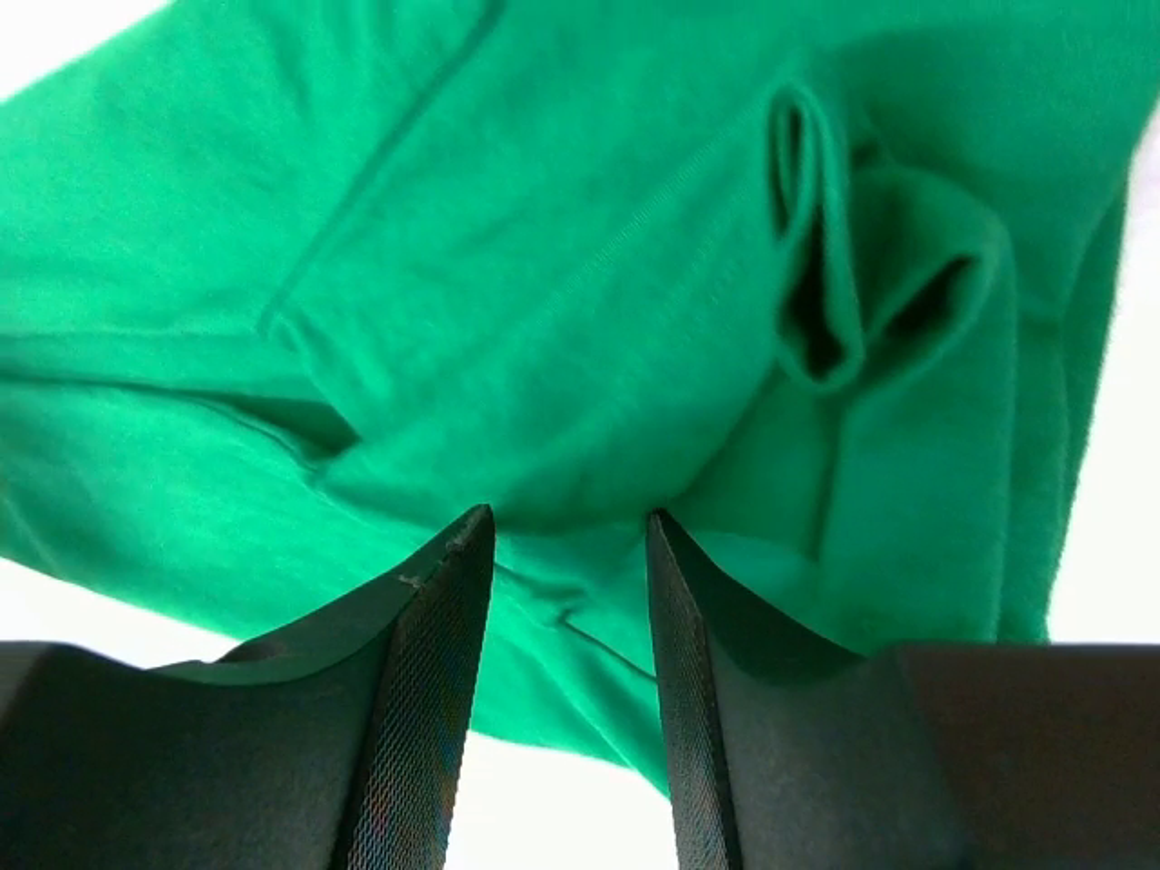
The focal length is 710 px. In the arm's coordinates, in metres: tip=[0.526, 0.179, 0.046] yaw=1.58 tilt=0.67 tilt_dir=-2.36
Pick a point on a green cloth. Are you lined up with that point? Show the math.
Green cloth: at (359, 270)
Going straight down, the gripper lands at: (599, 494)
Gap right in the picture ~ -0.068 m
Gap up in the picture ~ 0.044 m
Picture right, in the arm's axes = (cos(yaw), sin(yaw)) = (cos(1.58), sin(1.58)) = (-0.009, 1.000)
Picture up, in the arm's axes = (-sin(yaw), cos(yaw)) = (-1.000, -0.009)
Move = gap right * picture right + gap up * picture up = -0.068 * (-0.009, 1.000) + 0.044 * (-1.000, -0.009) = (-0.043, -0.068) m
Goal = tip + move = (0.526, 0.179) + (-0.043, -0.068) = (0.483, 0.111) m
Distance to move = sqrt((-0.043)**2 + (-0.068)**2) = 0.080 m
Lined up (within 0.02 m)? 0.080 >= 0.02, so no
